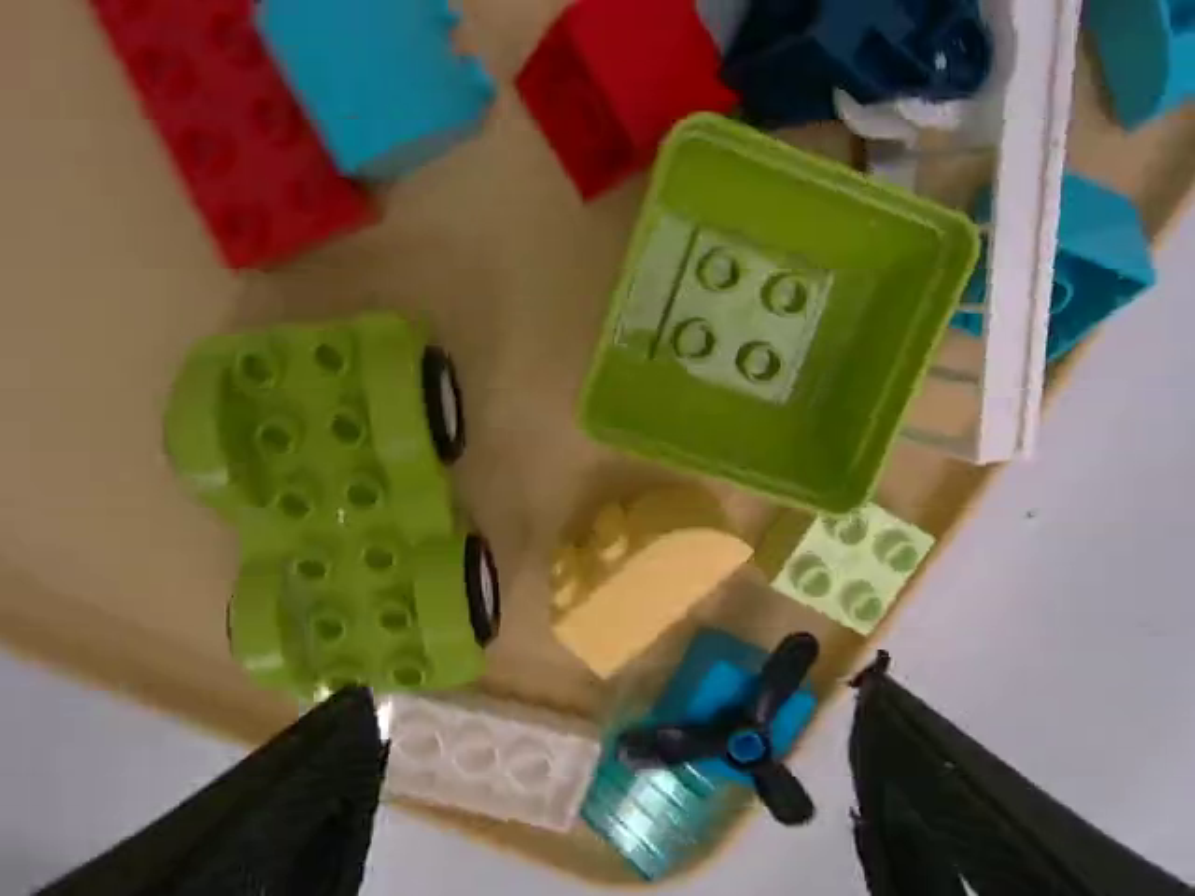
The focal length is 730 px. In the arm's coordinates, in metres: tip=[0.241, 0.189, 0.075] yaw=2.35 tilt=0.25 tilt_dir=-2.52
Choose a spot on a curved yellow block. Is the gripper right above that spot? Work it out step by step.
Curved yellow block: pixel (654, 555)
Where the gripper would land: (602, 523)
Gap right in the image ≈ 0.011 m
Gap up in the image ≈ -0.004 m
Image right, in the arm's axes = (cos(yaw), sin(yaw)) = (cos(2.35), sin(2.35)) = (-0.703, 0.711)
Image up, in the arm's axes = (-sin(yaw), cos(yaw)) = (-0.711, -0.703)
Move = gap right × image right + gap up × image up = 0.011 × (-0.703, 0.711) + (-0.004) × (-0.711, -0.703) = (-0.005, 0.011) m
Goal = tip + move = (0.241, 0.189) + (-0.005, 0.011) = (0.236, 0.200) m
Distance to move = √((-0.005)² + 0.011²) = 0.012 m
Lined up (within 0.02 m)? 0.012 < 0.02, so yes
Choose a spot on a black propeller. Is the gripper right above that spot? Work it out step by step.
Black propeller: pixel (736, 738)
Where the gripper would land: (602, 523)
Gap right in the image ≈ 0.034 m
Gap up in the image ≈ -0.058 m
Image right, in the arm's axes = (cos(yaw), sin(yaw)) = (cos(2.35), sin(2.35)) = (-0.703, 0.711)
Image up, in the arm's axes = (-sin(yaw), cos(yaw)) = (-0.711, -0.703)
Move = gap right × image right + gap up × image up = 0.034 × (-0.703, 0.711) + (-0.058) × (-0.711, -0.703) = (0.017, 0.065) m
Goal = tip + move = (0.241, 0.189) + (0.017, 0.065) = (0.258, 0.254) m
Distance to move = √(0.017² + 0.065²) = 0.067 m
Lined up (within 0.02 m)? 0.067 ≥ 0.02, so no
